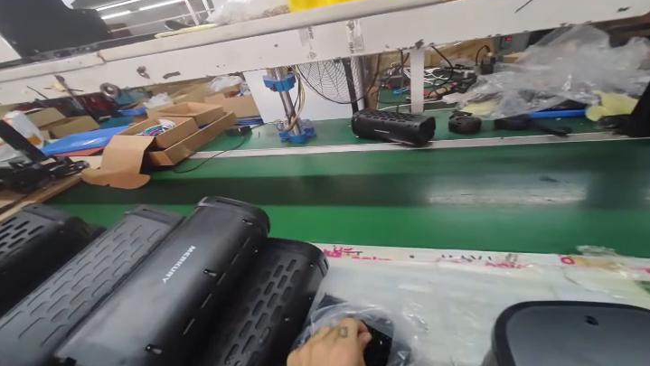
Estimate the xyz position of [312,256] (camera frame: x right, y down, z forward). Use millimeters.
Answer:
(-18, 135, 415)

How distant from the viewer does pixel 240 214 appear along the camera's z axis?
14.51 inches

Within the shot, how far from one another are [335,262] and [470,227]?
850 mm

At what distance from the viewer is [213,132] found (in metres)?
1.073

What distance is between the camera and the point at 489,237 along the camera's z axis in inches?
43.93

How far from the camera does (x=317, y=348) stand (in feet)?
0.957

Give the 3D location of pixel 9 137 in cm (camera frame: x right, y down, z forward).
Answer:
(-129.0, -24.7, 109.8)

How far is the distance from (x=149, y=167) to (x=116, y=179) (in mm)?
108

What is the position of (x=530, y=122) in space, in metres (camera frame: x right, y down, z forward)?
(0.579, -0.225, 0.798)

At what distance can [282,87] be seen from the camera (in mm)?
774

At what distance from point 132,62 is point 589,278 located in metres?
0.676

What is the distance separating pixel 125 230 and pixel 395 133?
2.212ft

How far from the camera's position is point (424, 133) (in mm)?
767

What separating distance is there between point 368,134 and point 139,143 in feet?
2.442

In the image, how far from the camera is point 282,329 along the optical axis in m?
0.346

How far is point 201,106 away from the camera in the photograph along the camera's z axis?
1212 mm

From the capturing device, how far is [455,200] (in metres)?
0.606

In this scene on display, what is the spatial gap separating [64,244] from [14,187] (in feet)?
2.593
